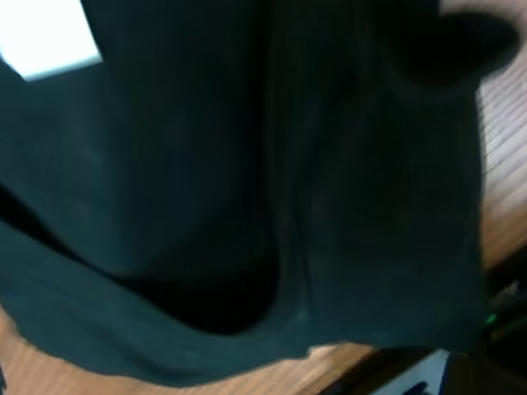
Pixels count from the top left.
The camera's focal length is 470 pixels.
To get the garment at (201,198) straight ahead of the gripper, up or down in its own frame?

down

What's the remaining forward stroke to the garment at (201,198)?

139 millimeters

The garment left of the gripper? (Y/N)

Y

